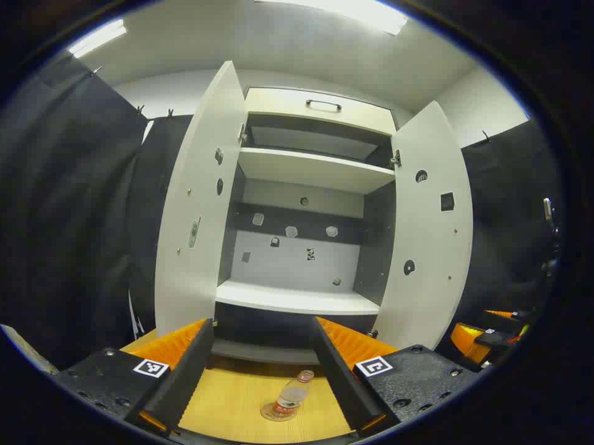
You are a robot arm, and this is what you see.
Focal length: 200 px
Out of the white cabinet seen at 301,167 and the spot at 315,243, which is closer in?
The white cabinet seen at 301,167.
is the spot at 304,159 closer than 35 cm to the camera
(Y/N)
N.
Work out how far the spot at 410,224 is from the camera's viewpoint.
Around 45.0 cm.
In this image, which is closer: the spot at 228,257 or the spot at 377,311?
The spot at 377,311.
The spot at 208,310 further away than the spot at 101,159? (Y/N)
N.
